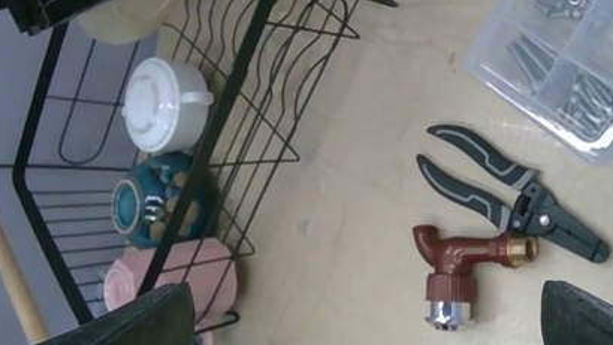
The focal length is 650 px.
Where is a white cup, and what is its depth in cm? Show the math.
Position in the image: (168, 99)
Edge pixels: (153, 153), (178, 62)
Size in pixels = sqrt((178 - 153)^2 + (153 - 62)^2) = 94 px
True size: about 10.5 cm
Distance = focal length * true size / size in pixels = 650 * 10.5 / 94 = 72.6 cm
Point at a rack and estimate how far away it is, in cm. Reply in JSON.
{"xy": [260, 27], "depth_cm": 49.4}
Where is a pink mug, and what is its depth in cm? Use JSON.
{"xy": [204, 253], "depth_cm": 66.4}
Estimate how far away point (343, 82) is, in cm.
62.9
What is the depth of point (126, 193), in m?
0.711
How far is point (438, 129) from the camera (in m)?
0.540
